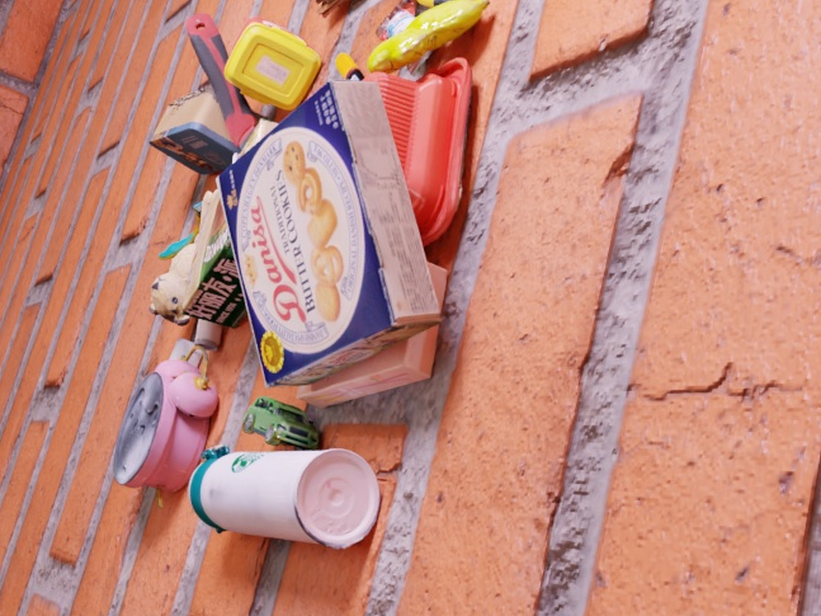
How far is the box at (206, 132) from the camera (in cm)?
137.2
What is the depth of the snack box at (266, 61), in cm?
126.6
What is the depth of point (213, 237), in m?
1.069
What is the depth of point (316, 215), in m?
0.839
